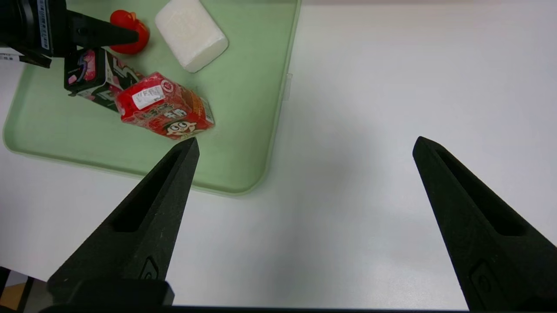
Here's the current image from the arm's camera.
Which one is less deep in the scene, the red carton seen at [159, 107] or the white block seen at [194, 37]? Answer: The red carton, it seems.
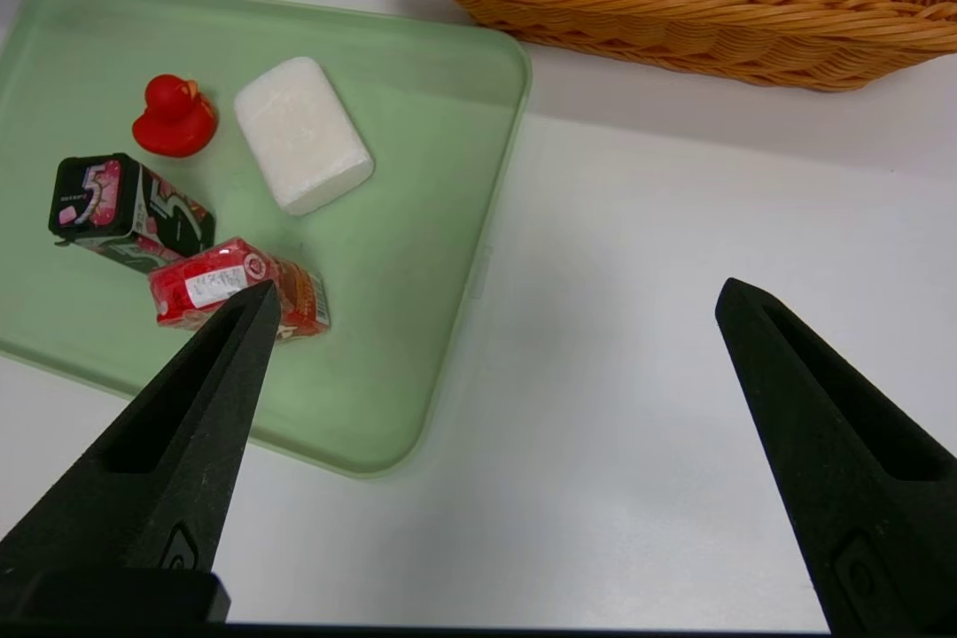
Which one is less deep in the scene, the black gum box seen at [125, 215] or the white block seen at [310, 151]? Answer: The black gum box, it seems.
